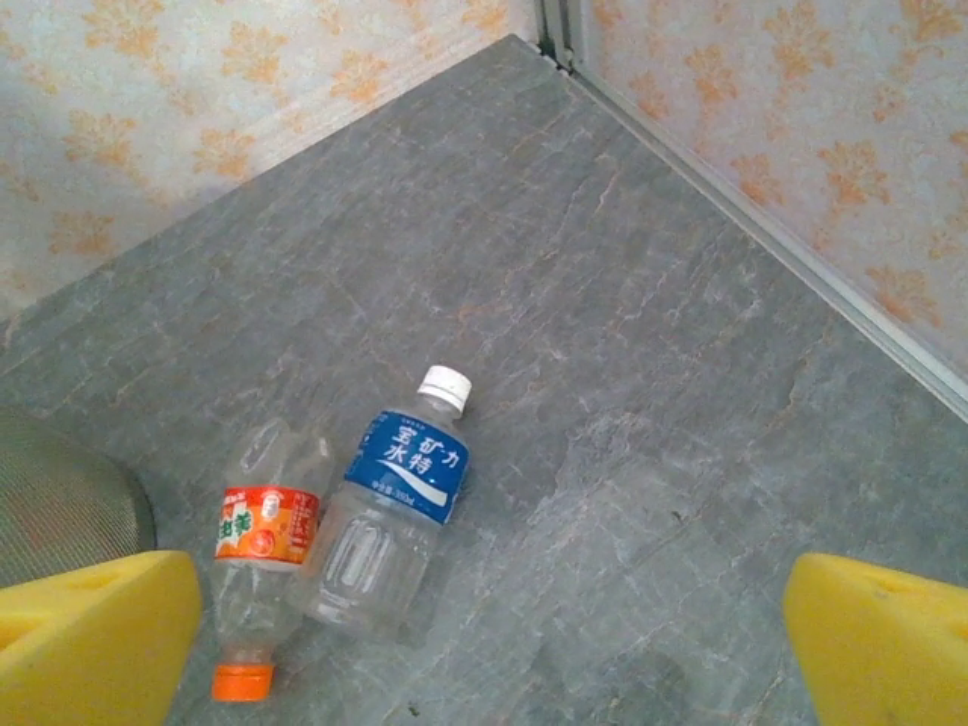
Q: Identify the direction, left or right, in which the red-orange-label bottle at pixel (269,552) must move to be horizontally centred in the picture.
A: Right.
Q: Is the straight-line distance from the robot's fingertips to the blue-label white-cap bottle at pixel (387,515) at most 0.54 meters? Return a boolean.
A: True
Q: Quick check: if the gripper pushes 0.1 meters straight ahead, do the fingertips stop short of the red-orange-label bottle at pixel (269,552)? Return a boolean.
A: True
